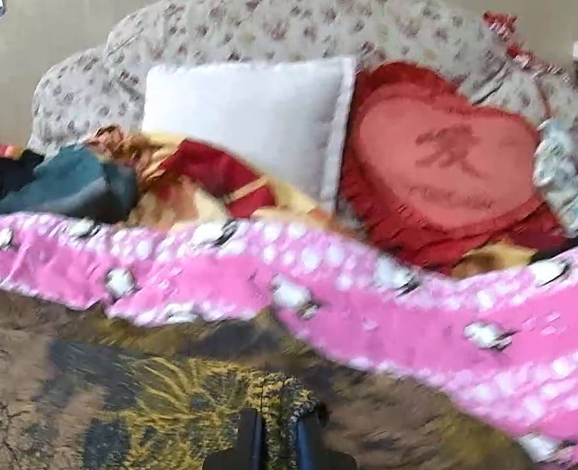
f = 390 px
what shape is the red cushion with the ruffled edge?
it's shaped like a heart.
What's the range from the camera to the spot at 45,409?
14.6 cm
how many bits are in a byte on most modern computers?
eight bits
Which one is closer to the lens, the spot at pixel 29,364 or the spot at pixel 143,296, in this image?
the spot at pixel 29,364
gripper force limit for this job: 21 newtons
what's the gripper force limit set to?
21 newtons
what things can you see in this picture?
there's a white pillow, a red cushion, a pink patterned blanket, a dark brown and yellow cover, some bunched-up cloth and a floral padded backrest.
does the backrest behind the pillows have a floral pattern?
yes, it does
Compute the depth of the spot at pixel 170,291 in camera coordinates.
34.0 cm
